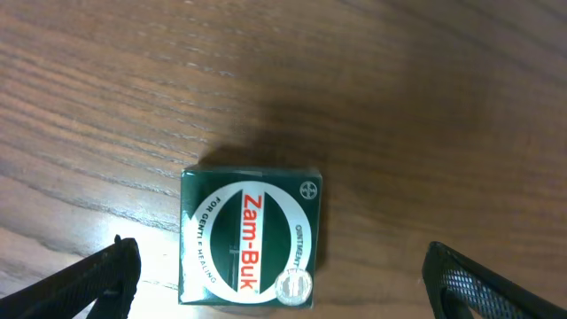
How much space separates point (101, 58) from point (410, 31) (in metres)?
0.162

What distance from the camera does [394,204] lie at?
0.157m

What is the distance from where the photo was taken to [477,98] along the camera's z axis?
0.157 m

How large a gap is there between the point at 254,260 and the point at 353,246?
6.0cm

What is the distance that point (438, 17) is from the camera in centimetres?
15.4

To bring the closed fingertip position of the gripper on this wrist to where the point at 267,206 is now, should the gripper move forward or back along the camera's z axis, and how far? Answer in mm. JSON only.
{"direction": "forward", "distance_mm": 29}

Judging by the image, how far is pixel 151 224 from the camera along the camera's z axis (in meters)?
0.150

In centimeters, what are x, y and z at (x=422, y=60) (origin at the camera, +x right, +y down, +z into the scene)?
(7.6, -5.3, 15.5)

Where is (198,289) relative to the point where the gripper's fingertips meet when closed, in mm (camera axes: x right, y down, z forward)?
(-35, 21, 28)

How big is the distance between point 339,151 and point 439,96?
0.063 metres

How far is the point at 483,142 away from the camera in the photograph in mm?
158

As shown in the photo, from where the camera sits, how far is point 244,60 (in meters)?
0.149

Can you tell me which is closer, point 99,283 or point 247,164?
point 99,283

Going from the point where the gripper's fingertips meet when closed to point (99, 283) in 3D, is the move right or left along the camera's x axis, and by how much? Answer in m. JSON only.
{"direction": "left", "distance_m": 0.048}

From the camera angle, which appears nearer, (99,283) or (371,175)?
(99,283)

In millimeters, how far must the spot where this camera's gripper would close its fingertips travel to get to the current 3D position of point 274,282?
36

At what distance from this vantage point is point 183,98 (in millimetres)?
148

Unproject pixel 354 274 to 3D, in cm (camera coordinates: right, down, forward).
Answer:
(4.1, 6.4, 15.7)

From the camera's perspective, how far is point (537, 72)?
0.520 ft

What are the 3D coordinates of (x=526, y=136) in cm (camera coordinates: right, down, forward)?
(13.8, -1.2, 16.0)

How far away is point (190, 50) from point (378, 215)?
5.23 inches

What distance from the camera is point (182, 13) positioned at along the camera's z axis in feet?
0.481

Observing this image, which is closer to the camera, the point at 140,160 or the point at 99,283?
the point at 99,283

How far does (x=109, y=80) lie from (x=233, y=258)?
0.109 m

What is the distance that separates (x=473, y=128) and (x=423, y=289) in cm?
9.4
